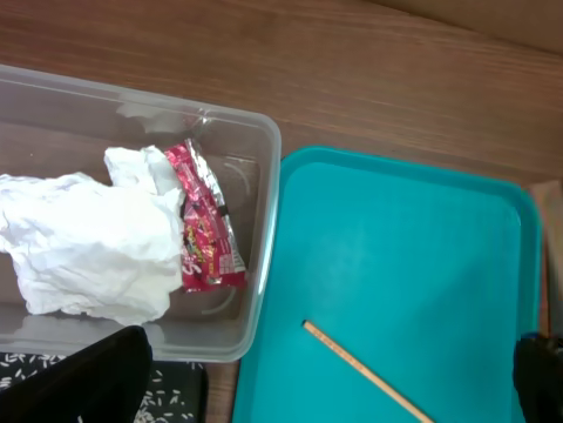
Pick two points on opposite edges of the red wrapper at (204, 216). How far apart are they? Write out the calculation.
True size ≈ 13.1 cm
Endpoints: (195, 145), (215, 288)
Size in pixels = √((215 - 195)² + (288 - 145)²) = 144 px
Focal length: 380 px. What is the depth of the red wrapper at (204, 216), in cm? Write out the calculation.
Distance from the camera = focal length × true size / size in pixels = 380 × 13.1 / 144 = 34.6 cm
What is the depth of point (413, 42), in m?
0.45
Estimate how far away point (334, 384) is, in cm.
37.2
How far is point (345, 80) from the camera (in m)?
0.42
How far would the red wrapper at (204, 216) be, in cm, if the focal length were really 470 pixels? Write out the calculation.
Distance from the camera = focal length × true size / size in pixels = 470 × 13.1 / 144 = 42.8 cm
